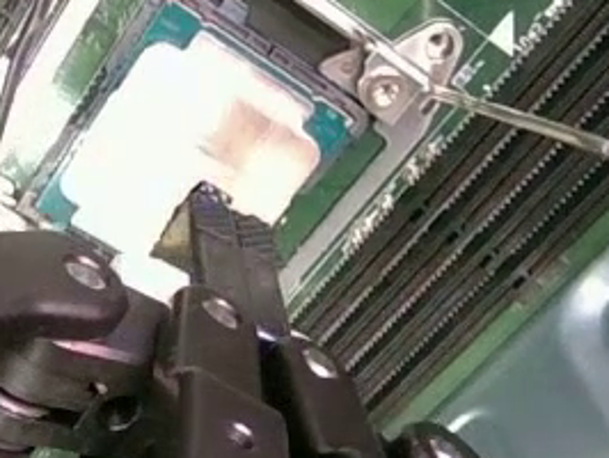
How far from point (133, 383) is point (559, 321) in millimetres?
137

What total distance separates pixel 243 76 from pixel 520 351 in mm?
96

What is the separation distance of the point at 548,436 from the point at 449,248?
1.80 inches

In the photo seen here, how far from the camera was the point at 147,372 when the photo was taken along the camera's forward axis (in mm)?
109

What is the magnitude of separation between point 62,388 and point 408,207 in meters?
0.117

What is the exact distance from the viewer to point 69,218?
0.634 feet

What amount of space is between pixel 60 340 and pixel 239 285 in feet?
0.136

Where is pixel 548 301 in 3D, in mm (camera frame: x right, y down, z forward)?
(56, 17, 224)

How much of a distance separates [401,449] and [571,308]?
0.109 metres

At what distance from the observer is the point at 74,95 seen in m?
0.184

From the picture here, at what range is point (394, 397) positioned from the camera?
0.229m

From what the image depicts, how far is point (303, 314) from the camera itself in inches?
8.46

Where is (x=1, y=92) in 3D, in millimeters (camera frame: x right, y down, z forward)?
(-62, -28, 181)

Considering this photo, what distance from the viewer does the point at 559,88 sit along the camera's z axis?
199mm

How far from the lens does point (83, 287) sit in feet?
0.348

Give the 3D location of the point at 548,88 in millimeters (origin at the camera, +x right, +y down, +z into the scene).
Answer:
(48, -28, 199)

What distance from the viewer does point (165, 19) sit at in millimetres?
177

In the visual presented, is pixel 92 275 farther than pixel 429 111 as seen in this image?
No

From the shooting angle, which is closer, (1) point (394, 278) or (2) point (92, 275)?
(2) point (92, 275)

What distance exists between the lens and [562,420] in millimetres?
205
